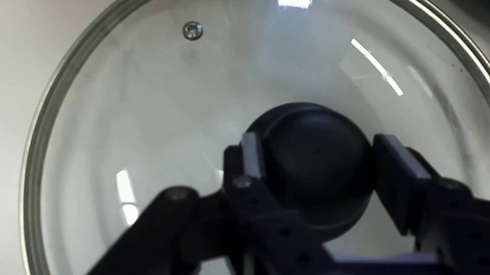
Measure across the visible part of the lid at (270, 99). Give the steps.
True size ≈ 24.0 cm
Edges: (24, 161), (477, 48)
Size in the image = √((477 − 24)² + (161 − 48)²) = 467 px
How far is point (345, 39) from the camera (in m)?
0.252
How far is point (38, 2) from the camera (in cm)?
24.9
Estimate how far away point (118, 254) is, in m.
0.096
